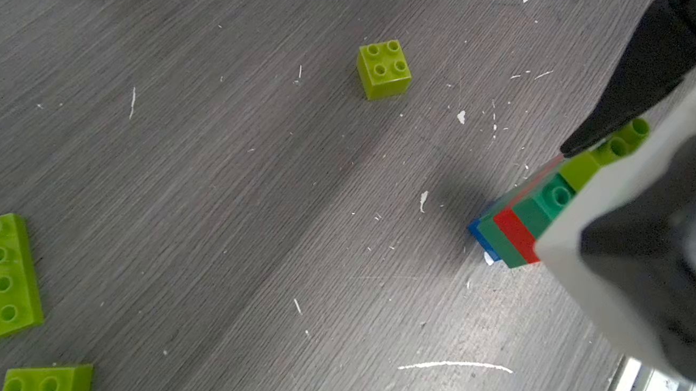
- Given the red block at [519, 224], is the small lime brick at [383, 68] left or right of it in the image?
A) right
B) left
- B) left
- Is a gripper opening of 20 millimeters too small to fit around the small lime brick at [383, 68]?
A) Yes
B) No
- A) Yes
- The red block at [519, 224] won't move. To reach it, does the small lime brick at [383, 68] go up or down in the image?
A) down
B) up
- A) down
